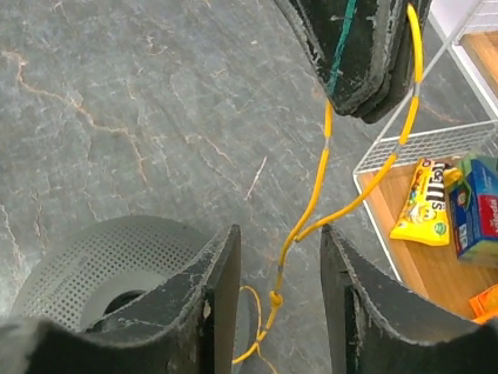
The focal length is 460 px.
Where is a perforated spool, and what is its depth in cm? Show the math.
Location: (129, 254)
Edge pixels: (83, 230), (121, 294)
Apparent size = √((121 − 83)² + (294 − 230)²) = 74 px
Physical size ≈ 7.0 cm
Distance = focal length × physical size / apparent size = 460 × 7.0 / 74 = 43.5 cm
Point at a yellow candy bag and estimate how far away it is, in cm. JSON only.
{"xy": [424, 221], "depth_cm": 53.8}
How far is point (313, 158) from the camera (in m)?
0.600
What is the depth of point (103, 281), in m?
0.404
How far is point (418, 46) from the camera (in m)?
0.097
